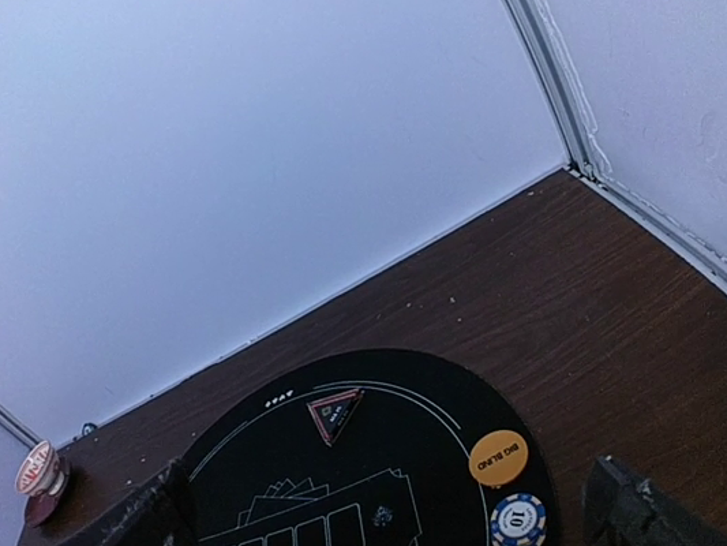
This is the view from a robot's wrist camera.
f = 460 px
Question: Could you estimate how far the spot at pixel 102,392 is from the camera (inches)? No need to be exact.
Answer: 30 in

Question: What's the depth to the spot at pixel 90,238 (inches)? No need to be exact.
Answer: 24 in

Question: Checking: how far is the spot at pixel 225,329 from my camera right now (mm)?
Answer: 695 mm

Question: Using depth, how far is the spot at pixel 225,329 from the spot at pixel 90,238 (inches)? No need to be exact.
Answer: 10 in

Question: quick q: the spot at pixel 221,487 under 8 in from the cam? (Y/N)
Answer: N

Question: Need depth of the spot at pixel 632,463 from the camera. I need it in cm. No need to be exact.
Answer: 27 cm

